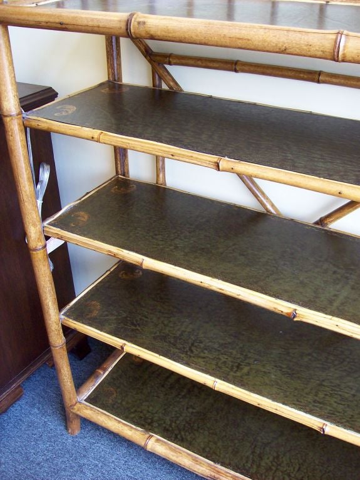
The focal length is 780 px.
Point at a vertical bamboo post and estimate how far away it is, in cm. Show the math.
Position in the image: (116, 77)
Edge pixels: (111, 37), (123, 176)
Apparent span = sqrt((123 - 111)^2 + (176 - 37)^2) = 140 px
Physical span ≈ 30.6 cm
Distance = focal length * physical span / apparent span = 780 * 30.6 / 140 = 170.5 cm
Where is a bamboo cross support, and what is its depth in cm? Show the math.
Position in the image: (174, 86)
Edge pixels: (128, 27), (274, 213)
Apparent span = sqrt((274 - 128)^2 + (213 - 27)^2) = 236 px
Physical span ≈ 50.7 cm
Distance = focal length * physical span / apparent span = 780 * 50.7 / 236 = 167.6 cm
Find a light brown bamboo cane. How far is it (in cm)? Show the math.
Position in the image: (247, 35)
Edge pixels: (131, 22), (358, 51)
Apparent span = sqrt((358 - 131)^2 + (51 - 22)^2) = 229 px
Physical span ≈ 34.7 cm
Distance = focal length * physical span / apparent span = 780 * 34.7 / 229 = 118.2 cm
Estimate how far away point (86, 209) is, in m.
1.699
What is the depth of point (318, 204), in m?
1.662
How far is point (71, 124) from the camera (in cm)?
146.1
